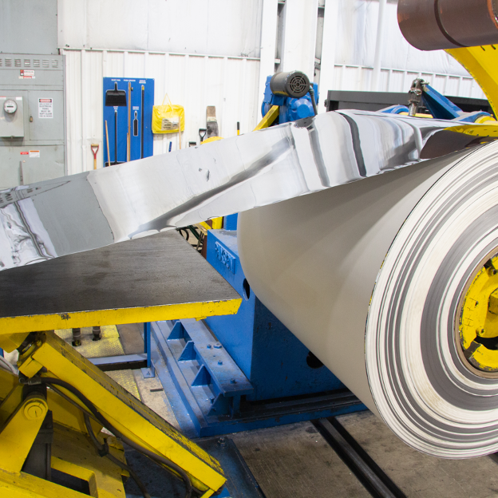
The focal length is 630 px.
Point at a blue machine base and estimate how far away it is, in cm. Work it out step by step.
Location: (215, 392)
Edges: (152, 361), (364, 409)
Size in the image = √((364 - 152)² + (409 - 361)²) = 217 px
Actual size ≈ 132.5 cm
Depth = focal length · actual size / size in the image = 630 · 132.5 / 217 = 384.7 cm
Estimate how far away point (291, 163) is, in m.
2.08
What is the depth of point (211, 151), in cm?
202.8
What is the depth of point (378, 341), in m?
2.19
